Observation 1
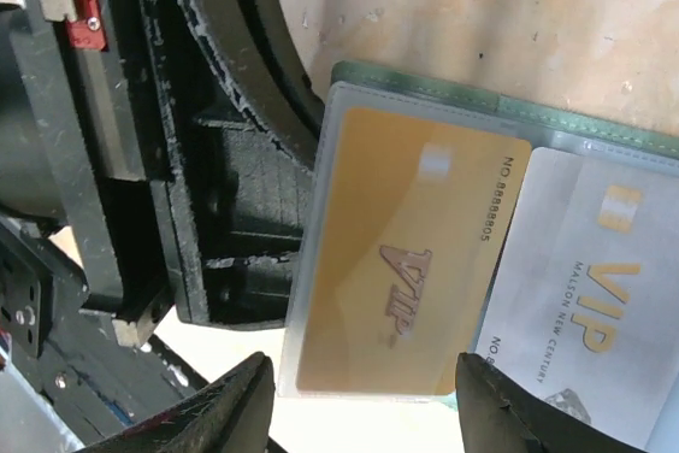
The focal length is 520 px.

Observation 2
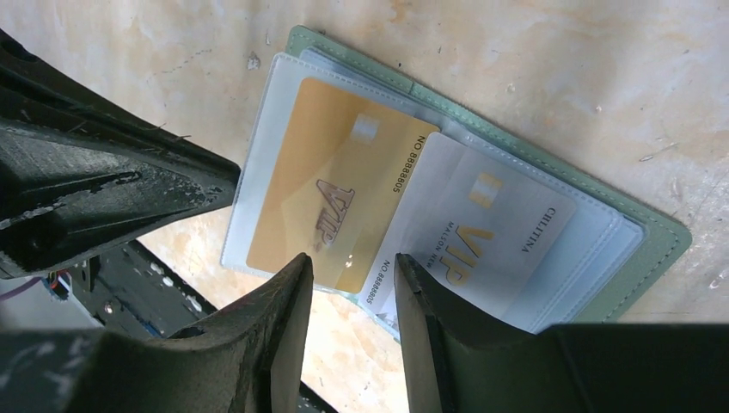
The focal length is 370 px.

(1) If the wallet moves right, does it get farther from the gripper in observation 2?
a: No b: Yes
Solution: b
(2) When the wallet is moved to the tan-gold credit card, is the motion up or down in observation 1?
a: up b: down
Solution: a
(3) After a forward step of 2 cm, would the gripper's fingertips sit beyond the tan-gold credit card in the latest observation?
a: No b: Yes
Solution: a
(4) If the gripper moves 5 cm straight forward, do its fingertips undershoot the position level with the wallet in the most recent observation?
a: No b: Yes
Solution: a
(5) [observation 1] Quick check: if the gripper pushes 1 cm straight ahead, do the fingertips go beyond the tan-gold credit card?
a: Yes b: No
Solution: b
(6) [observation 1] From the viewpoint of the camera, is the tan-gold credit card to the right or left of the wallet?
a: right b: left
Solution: b
